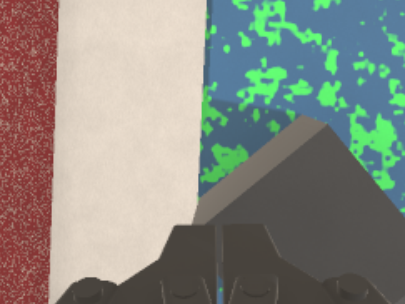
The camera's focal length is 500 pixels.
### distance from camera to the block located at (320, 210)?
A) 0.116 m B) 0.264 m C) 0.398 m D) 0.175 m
A

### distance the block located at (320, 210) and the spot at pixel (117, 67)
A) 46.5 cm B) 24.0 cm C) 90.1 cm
C

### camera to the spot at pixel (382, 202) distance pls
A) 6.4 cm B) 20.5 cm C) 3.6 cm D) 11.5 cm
D

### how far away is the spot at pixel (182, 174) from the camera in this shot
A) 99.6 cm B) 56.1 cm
A

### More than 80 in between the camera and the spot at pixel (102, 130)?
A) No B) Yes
A

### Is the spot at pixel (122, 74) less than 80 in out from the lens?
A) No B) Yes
B

